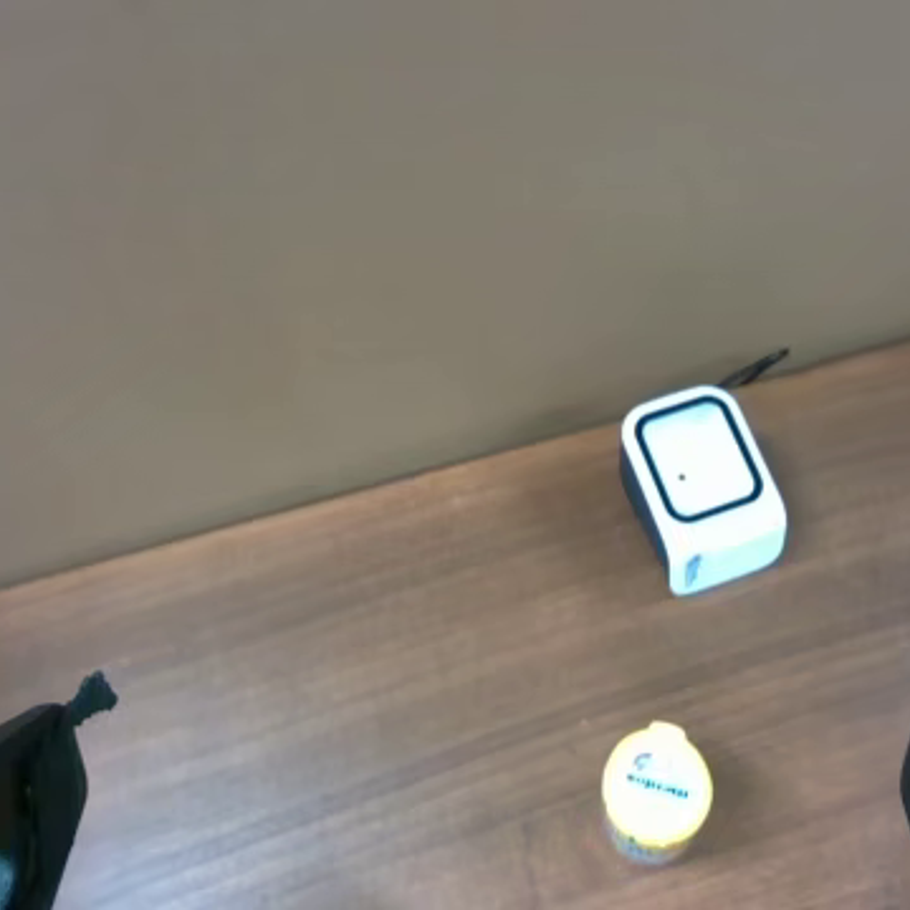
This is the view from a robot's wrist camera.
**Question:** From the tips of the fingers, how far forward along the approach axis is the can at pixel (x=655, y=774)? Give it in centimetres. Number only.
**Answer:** 24.5

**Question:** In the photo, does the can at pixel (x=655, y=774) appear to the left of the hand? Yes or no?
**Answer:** No.

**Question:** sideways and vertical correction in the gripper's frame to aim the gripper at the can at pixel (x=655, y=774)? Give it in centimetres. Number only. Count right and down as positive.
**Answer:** (8.5, 27.1)

